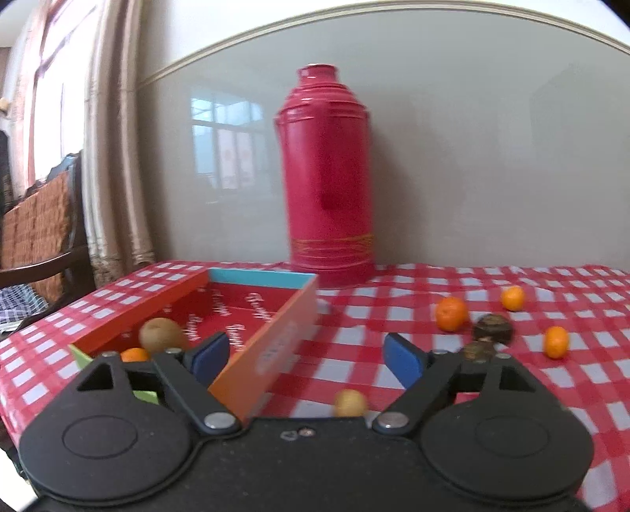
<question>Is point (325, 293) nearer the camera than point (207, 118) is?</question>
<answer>yes</answer>
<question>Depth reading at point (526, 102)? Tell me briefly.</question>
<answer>Depth: 37.1cm.</answer>
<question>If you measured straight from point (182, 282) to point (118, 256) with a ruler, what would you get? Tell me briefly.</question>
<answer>Around 47.3cm, point to point.</answer>
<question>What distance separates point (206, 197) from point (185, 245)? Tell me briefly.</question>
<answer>They're about 15.0cm apart.</answer>
